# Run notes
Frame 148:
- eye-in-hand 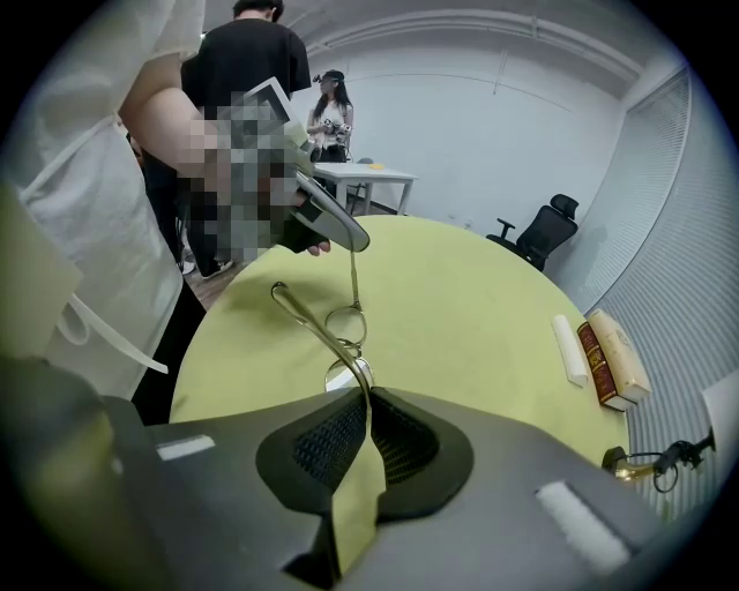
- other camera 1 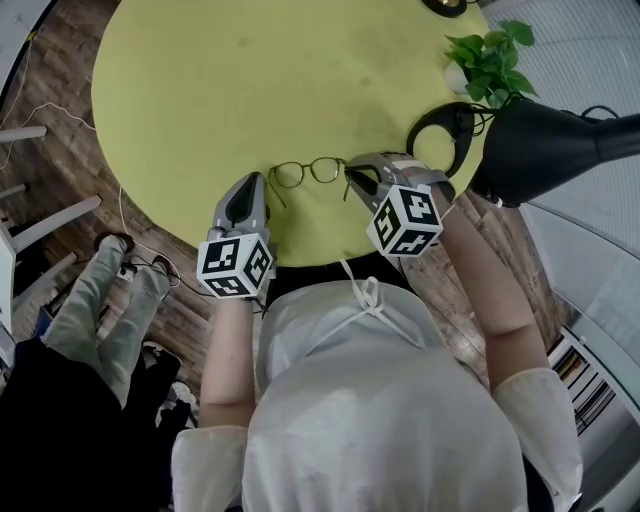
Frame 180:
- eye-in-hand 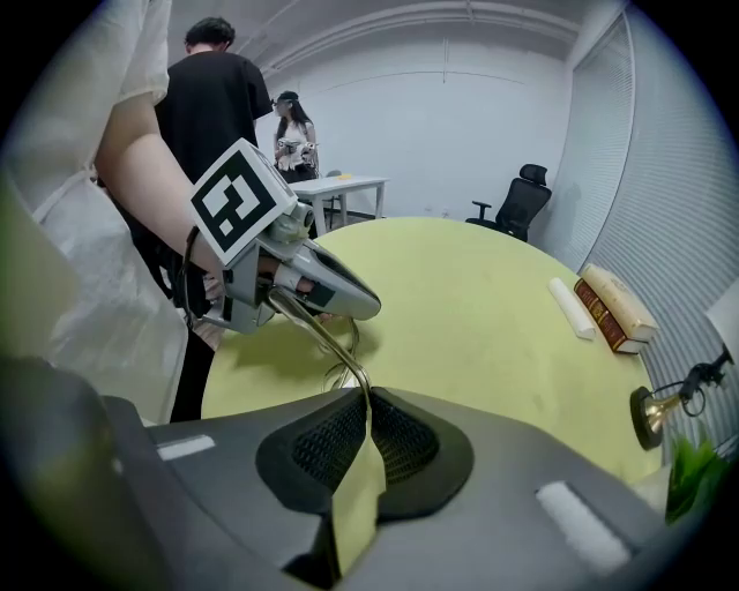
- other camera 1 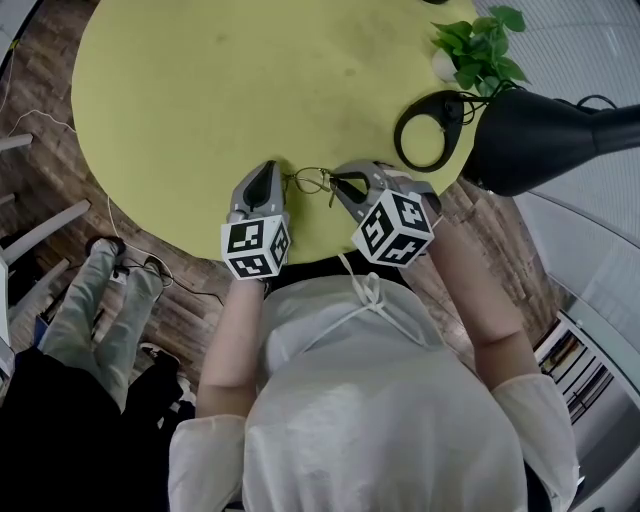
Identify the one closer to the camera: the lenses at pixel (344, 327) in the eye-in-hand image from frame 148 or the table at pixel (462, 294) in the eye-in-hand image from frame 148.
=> The lenses
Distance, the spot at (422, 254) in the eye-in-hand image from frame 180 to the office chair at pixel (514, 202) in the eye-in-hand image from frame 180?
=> 199.4 cm
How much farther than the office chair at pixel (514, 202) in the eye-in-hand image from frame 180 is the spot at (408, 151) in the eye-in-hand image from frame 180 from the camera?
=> 48.8 cm
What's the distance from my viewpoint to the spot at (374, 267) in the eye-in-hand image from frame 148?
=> 32.8 cm
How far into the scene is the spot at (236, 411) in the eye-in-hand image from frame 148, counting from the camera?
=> 13.1 cm
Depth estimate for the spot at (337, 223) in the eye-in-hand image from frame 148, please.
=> 15.7 cm
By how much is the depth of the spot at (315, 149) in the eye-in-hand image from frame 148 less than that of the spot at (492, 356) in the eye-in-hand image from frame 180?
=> 4.7 cm
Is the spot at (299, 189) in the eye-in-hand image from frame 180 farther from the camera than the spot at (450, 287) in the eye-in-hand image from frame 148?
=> Yes
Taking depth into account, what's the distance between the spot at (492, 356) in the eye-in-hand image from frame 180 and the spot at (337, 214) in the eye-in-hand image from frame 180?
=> 326.4 cm
